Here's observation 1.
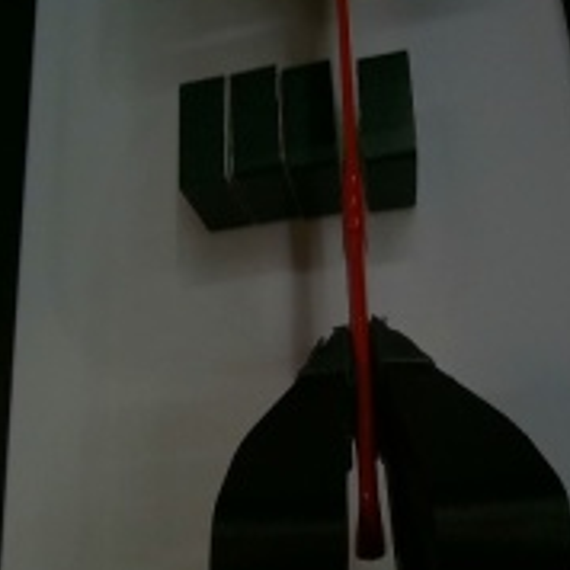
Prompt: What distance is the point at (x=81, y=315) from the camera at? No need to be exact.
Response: about 26 cm

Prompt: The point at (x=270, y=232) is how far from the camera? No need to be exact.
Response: about 25 cm

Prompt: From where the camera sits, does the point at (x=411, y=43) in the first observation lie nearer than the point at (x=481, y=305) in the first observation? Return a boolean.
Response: false

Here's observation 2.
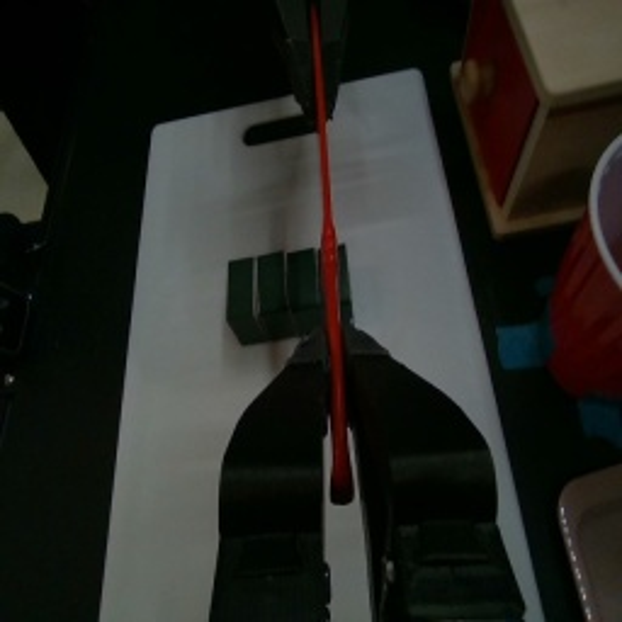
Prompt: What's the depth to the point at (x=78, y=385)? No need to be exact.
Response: about 31 cm

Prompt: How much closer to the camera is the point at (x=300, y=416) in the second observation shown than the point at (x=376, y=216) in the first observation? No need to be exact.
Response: 15 cm

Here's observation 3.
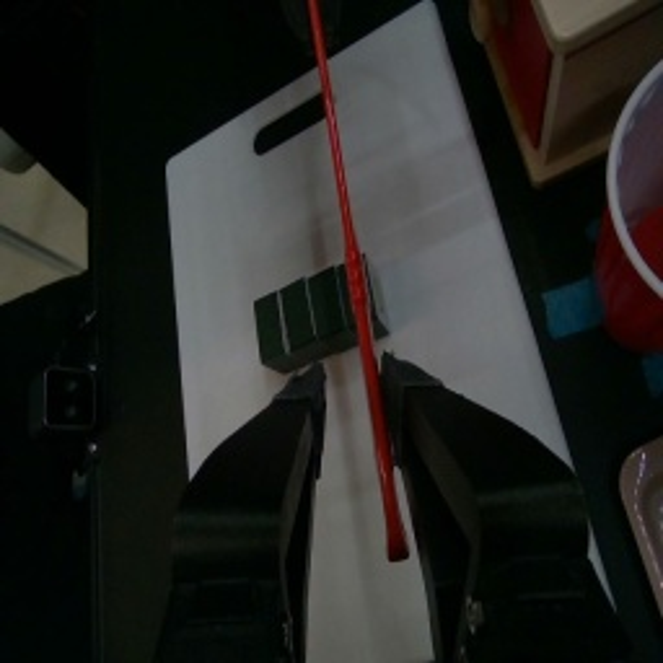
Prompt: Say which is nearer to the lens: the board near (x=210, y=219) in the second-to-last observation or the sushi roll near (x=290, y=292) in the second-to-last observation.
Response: the sushi roll

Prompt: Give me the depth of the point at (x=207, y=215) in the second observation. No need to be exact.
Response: about 36 cm

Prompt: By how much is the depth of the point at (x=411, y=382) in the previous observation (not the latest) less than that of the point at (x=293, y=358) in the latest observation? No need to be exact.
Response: 22 cm

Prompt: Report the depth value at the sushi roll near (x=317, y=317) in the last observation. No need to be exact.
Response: about 30 cm

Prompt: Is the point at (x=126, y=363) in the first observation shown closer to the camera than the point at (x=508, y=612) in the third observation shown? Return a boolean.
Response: false

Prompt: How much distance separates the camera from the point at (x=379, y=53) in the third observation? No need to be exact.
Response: about 37 cm

